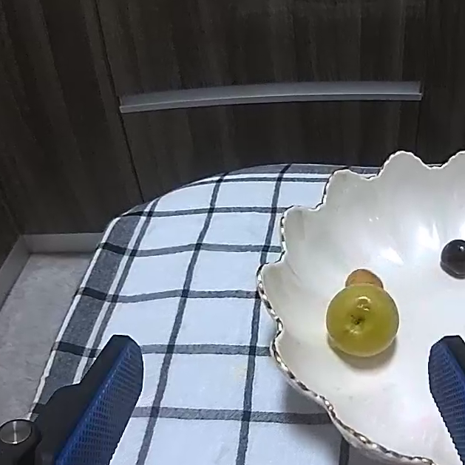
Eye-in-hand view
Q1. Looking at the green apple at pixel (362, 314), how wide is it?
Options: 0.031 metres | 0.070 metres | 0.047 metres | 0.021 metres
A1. 0.047 metres

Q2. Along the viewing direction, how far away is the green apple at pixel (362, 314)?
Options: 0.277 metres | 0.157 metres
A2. 0.277 metres

